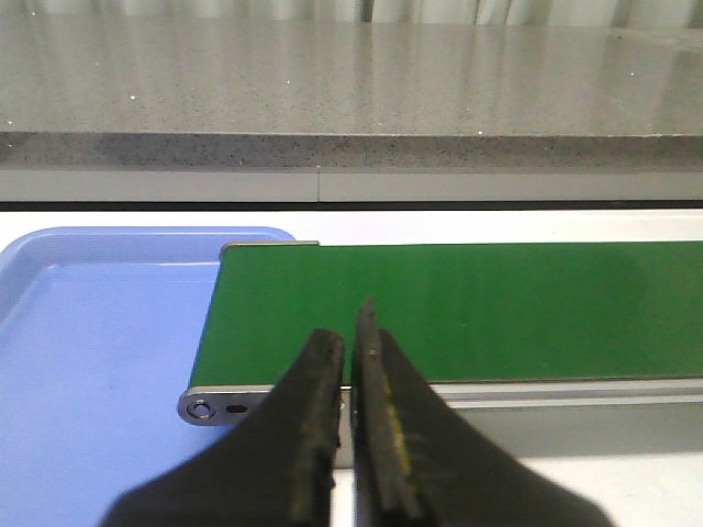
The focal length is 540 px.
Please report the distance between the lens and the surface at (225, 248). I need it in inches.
about 17.0 in
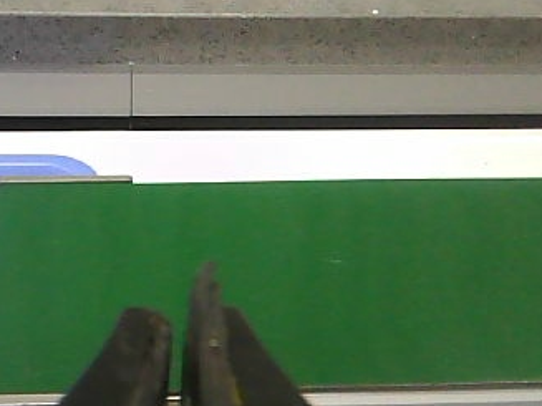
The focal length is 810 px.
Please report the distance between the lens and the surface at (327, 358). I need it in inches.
about 13.3 in
